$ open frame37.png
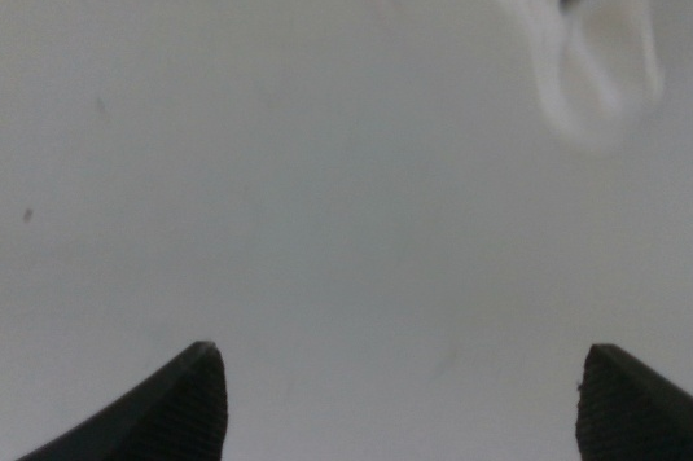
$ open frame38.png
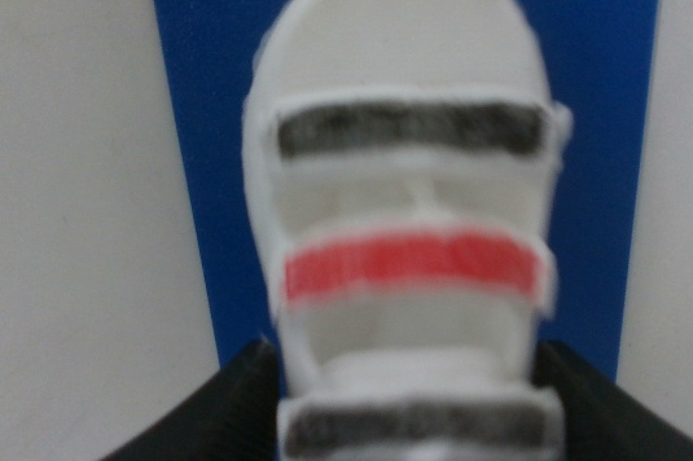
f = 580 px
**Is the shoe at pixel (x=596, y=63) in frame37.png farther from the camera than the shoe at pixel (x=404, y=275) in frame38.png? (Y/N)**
Y

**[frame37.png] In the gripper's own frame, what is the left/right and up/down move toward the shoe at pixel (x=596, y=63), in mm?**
right by 99, up by 50

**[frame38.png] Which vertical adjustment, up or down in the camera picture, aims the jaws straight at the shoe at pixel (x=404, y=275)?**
up

